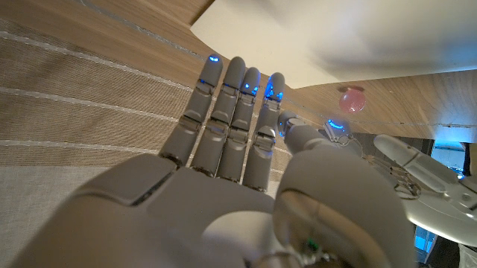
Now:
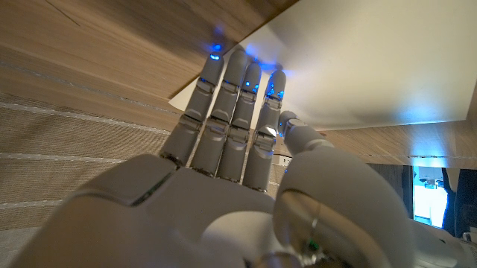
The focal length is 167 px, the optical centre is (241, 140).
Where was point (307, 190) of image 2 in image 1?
on the gripper
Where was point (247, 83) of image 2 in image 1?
moved
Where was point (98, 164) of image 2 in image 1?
[114, 112]
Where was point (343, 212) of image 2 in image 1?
on the gripper
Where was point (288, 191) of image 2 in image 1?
on the gripper
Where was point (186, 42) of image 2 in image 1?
out of view
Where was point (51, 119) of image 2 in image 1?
[64, 58]
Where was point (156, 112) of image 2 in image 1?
[174, 52]
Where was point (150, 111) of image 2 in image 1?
[168, 51]
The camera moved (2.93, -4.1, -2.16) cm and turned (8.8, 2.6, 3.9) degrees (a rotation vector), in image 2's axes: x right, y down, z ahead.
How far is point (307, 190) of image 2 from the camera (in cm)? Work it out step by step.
In image 1: it moves with the camera, so can't triangulate
Depth: about 5.5 cm
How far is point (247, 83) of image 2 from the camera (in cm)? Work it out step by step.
In image 1: it moved, so can't triangulate
Depth: about 12.1 cm
